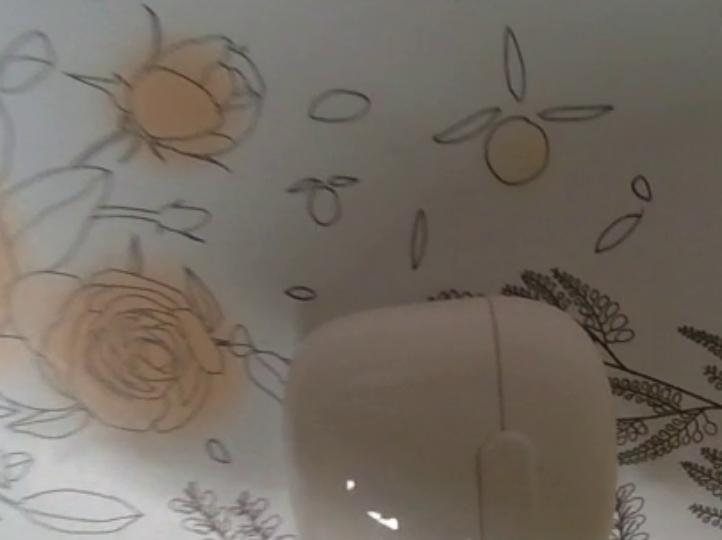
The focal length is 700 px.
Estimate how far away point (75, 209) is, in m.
0.104
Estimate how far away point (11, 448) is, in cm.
11.5
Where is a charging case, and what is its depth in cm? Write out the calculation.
Position in the image: (451, 450)
Edges: (292, 467), (616, 443)
Span in pixels = √((616 - 292)² + (467 - 443)²) = 325 px
True span ≈ 4.5 cm
Depth = focal length × true span / span in pixels = 700 × 4.5 / 325 = 9.7 cm
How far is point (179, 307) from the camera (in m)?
0.107
